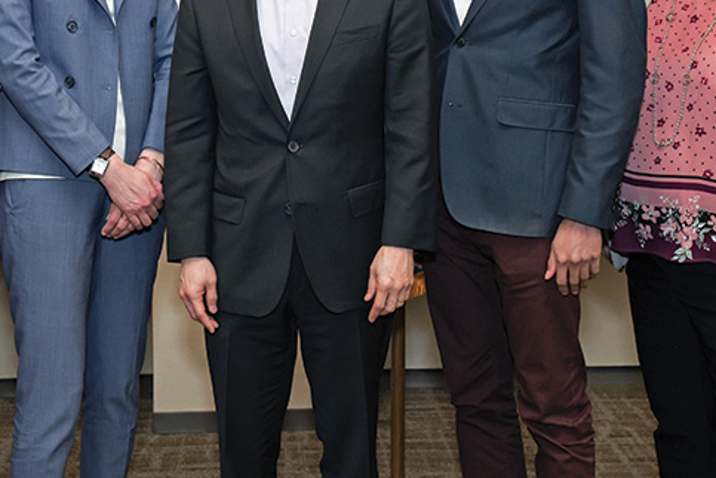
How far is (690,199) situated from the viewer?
2520 mm

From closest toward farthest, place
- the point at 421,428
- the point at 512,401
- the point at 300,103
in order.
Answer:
the point at 300,103
the point at 512,401
the point at 421,428

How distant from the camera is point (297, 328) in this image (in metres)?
2.48

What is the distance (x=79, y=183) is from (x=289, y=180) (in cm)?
46

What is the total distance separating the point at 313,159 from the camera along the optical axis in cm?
234

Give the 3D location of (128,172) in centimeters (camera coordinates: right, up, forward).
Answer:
(-46, 13, 244)

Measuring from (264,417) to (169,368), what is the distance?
5.39ft

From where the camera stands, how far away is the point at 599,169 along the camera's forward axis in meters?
2.40

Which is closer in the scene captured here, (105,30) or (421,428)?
(105,30)

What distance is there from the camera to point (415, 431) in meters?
4.18

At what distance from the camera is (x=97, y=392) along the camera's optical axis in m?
2.64

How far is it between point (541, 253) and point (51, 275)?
982 mm

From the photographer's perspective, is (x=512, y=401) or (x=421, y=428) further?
(x=421, y=428)

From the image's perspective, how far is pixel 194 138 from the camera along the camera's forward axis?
239 centimetres

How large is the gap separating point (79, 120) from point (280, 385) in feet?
2.16

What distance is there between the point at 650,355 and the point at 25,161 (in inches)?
54.3

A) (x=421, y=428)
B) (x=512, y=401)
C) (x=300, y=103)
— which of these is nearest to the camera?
(x=300, y=103)

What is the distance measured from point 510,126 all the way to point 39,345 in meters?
1.05

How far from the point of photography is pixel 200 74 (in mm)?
2366

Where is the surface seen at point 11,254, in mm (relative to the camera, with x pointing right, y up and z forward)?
(-712, -32, 2503)

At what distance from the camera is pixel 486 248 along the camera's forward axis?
2.53 metres

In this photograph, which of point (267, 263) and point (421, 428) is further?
point (421, 428)

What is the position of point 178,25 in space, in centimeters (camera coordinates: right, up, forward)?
(-35, 42, 238)
